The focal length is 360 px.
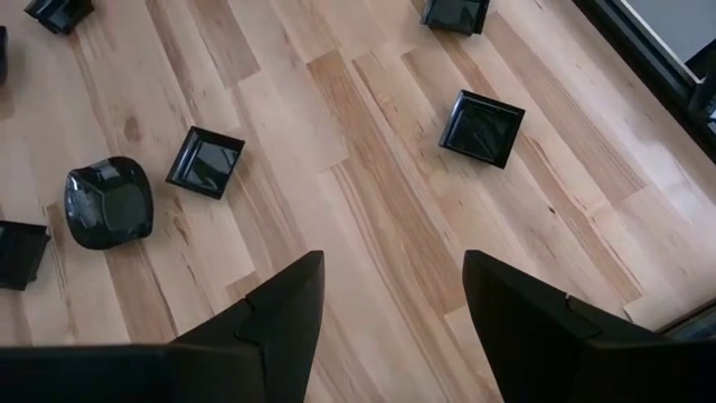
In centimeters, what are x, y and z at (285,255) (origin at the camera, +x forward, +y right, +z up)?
(33.7, -7.4, -5.0)

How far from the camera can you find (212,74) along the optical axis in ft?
1.298

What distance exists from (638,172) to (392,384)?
287 millimetres

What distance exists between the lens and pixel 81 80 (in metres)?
0.411

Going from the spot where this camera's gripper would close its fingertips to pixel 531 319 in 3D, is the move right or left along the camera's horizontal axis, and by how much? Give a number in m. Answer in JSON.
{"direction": "right", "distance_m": 0.022}

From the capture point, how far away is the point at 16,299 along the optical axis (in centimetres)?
35.1

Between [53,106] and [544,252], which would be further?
[53,106]

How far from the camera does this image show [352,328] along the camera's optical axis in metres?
0.315

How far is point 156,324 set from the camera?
13.08 inches

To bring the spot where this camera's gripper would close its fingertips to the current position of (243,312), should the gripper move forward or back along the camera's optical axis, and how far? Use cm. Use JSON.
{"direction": "back", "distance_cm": 4.2}

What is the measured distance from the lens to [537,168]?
33.4 centimetres

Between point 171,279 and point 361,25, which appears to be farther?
point 361,25

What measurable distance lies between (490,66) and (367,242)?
0.216 m

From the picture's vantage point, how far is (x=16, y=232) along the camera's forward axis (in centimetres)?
35.6

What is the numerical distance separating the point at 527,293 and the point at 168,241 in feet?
1.173

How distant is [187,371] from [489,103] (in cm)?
34.8

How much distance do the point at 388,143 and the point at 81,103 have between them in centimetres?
35.0

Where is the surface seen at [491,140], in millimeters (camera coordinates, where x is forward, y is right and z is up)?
(333, 117, 56)

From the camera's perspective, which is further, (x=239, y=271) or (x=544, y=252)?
(x=239, y=271)

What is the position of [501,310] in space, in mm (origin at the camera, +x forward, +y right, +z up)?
(82, 31, -25)

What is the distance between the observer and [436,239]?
327 mm

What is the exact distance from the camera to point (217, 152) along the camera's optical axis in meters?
0.356

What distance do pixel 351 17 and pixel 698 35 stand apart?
34.7cm

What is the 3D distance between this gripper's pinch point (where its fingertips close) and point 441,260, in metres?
0.223

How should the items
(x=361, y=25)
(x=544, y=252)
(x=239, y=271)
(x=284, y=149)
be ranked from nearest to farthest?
(x=544, y=252), (x=239, y=271), (x=284, y=149), (x=361, y=25)

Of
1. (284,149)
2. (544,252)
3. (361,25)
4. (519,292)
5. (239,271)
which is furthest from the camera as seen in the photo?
(361,25)

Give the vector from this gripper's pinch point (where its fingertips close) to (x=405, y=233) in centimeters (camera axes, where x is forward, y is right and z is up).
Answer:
(22.2, 2.7, -1.1)
